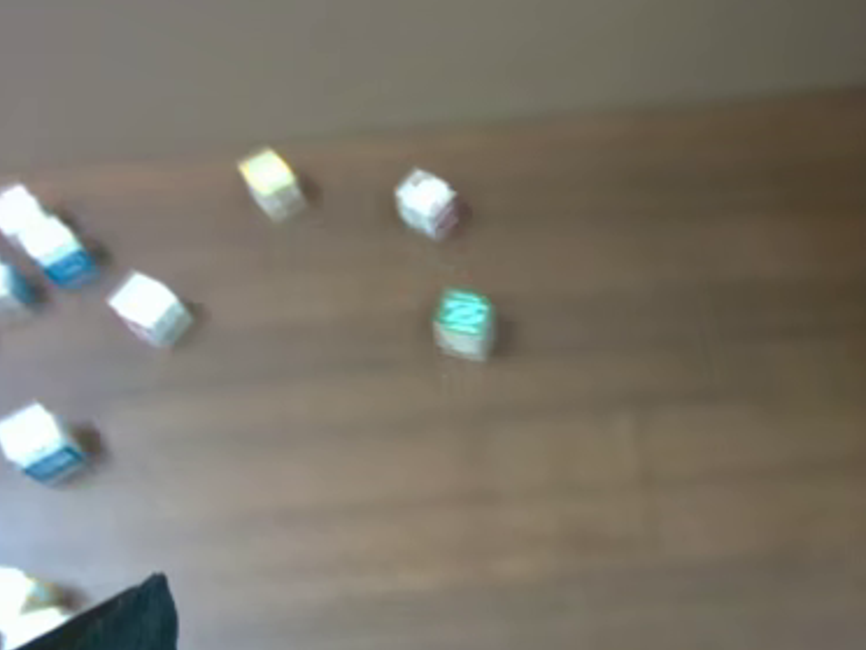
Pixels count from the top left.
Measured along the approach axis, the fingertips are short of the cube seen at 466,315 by thirty-nine centimetres.
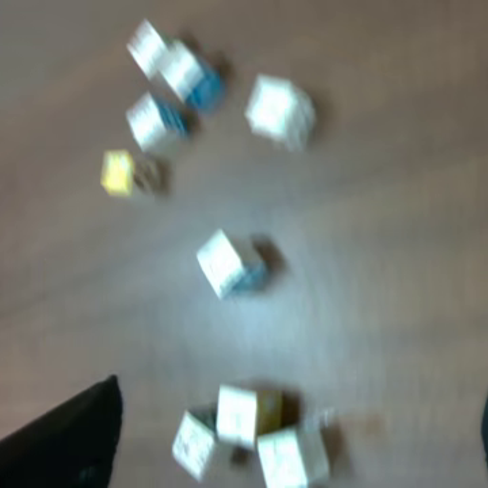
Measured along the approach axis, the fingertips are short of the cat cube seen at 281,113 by twenty-three centimetres.
